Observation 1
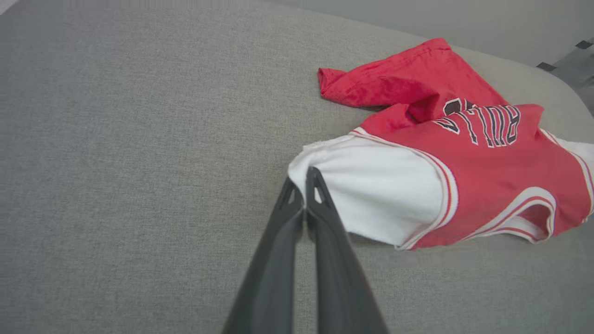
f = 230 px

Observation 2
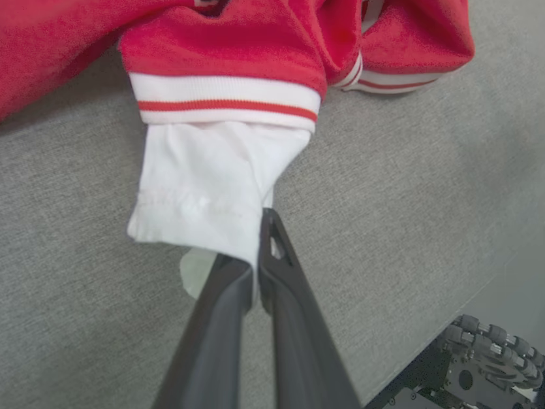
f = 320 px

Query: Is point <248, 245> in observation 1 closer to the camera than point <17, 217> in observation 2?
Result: no
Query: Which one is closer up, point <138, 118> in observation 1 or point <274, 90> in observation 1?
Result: point <138, 118> in observation 1
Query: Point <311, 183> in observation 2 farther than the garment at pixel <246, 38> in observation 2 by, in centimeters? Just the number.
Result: 5.9
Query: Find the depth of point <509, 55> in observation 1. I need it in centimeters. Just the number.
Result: 62.0
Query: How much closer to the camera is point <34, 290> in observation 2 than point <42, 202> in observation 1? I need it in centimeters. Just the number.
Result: 5.8
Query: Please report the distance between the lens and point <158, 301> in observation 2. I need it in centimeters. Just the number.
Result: 13.9
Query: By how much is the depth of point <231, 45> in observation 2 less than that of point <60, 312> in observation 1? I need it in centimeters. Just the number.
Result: 3.6
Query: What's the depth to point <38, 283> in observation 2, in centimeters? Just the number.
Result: 12.1
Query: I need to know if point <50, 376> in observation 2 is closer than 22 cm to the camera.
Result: yes
